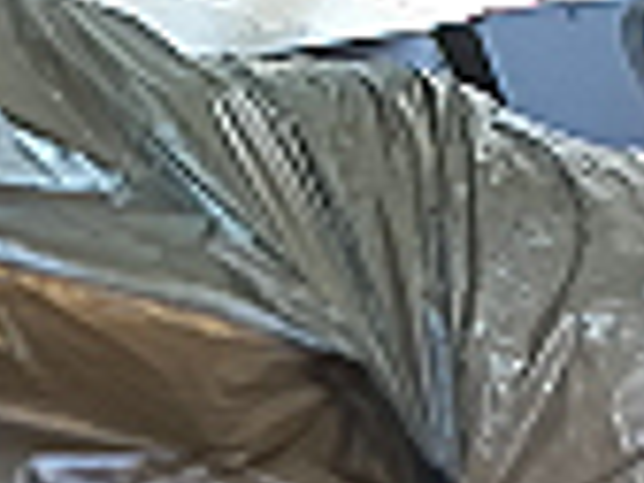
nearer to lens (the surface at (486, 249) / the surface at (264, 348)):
the surface at (264, 348)
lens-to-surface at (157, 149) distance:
6 inches
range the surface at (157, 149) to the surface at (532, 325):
3 inches
